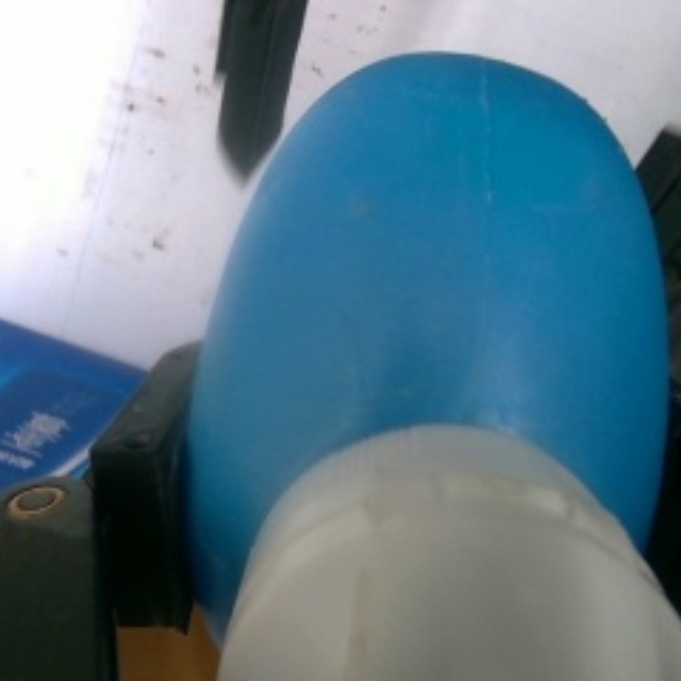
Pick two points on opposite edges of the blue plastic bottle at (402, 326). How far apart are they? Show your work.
Physical size: about 6.1 cm
Edge pixels: (199, 373), (656, 269)
Apparent size = sqrt((656 - 199)^2 + (373 - 269)^2) = 469 px
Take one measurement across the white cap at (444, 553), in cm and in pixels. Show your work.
Physical size: about 3.5 cm
Edge pixels: (253, 553), (637, 553)
Apparent size = 637 - 253 = 384 px
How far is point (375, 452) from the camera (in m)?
0.062
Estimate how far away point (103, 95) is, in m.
0.338
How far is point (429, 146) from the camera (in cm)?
7.7
